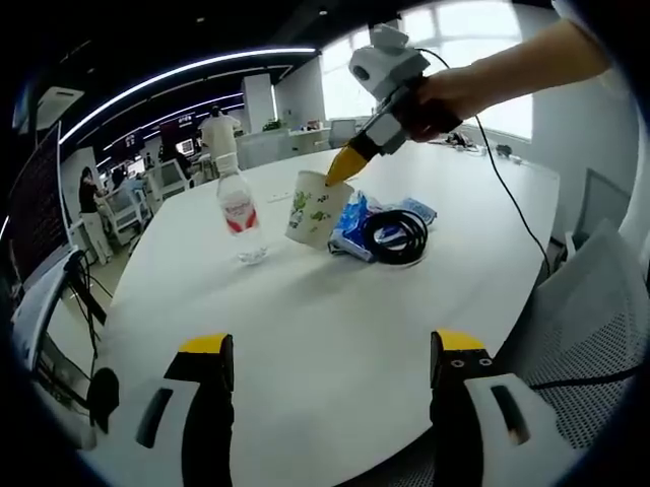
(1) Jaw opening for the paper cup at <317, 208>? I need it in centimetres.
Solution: Probably around 5.7cm.
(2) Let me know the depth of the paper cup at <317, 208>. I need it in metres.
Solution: It's roughly 0.239m from the lens.
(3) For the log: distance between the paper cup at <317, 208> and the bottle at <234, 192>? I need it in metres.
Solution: Roughly 0.129m in a straight line.
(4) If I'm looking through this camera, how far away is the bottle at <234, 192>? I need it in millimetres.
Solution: Estimated at 272mm.
